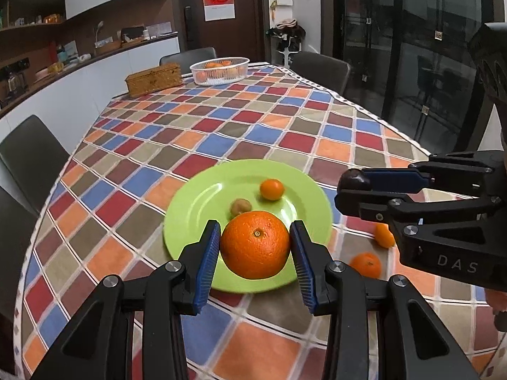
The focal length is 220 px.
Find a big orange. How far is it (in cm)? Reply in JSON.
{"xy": [255, 244], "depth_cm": 10.4}
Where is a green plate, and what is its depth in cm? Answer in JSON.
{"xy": [201, 203], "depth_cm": 30.7}
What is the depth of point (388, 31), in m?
1.10
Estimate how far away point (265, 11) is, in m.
1.87
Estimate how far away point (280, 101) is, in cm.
63.3
